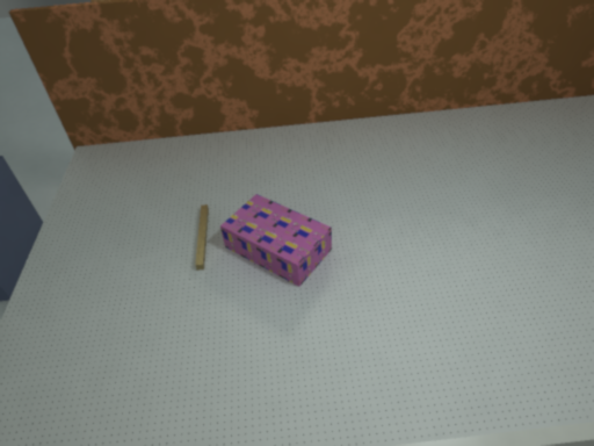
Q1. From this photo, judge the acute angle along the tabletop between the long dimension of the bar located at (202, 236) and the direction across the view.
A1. approx. 85 deg

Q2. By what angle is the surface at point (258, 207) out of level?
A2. approx. 0 deg

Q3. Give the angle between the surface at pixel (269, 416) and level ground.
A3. approx. 0 deg

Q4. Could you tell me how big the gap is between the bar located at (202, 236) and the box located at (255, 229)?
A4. approx. 5 centimeters

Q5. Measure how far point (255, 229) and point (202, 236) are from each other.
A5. approx. 16 centimeters

